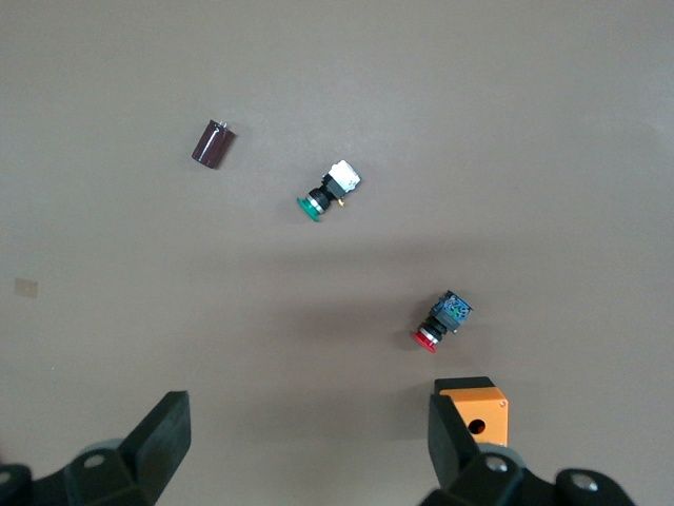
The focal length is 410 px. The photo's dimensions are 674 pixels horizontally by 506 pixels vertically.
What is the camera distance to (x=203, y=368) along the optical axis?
0.557 m

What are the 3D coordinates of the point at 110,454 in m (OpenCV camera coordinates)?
(-0.063, 0.055, 0.110)

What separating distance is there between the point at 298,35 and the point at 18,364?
0.574 metres

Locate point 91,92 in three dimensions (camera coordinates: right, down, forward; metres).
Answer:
(-0.305, -0.199, 0.495)

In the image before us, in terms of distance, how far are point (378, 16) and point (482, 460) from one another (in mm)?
505

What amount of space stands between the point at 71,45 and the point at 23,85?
0.078 meters

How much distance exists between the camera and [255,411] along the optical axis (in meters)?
0.568

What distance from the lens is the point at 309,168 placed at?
1.678ft

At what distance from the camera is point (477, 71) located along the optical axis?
0.493 metres

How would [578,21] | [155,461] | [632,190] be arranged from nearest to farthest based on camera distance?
1. [155,461]
2. [578,21]
3. [632,190]

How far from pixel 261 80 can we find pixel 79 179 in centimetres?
26.3

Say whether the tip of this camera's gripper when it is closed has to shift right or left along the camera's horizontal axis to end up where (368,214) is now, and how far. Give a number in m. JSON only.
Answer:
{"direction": "right", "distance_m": 0.047}

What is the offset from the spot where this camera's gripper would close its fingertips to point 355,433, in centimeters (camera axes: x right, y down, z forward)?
(3.3, 19.3, 41.0)

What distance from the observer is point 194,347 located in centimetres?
55.1

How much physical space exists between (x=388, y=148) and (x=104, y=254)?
1.283 feet

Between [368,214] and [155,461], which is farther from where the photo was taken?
[368,214]

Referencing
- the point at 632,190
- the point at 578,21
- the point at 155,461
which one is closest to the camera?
the point at 155,461

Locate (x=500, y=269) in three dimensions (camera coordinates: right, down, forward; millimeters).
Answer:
(212, 19, 534)

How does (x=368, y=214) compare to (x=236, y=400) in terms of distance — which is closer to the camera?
(x=368, y=214)

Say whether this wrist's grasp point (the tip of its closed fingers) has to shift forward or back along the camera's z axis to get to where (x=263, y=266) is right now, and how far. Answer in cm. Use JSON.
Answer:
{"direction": "forward", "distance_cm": 36.9}

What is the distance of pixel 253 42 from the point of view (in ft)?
1.595

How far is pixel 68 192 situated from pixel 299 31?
35.3cm

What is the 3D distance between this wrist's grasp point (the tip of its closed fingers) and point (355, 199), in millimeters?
379

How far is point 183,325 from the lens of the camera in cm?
54.6

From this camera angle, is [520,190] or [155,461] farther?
[520,190]

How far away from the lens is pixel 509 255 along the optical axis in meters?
0.531

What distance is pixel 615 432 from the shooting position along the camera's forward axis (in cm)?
57.5
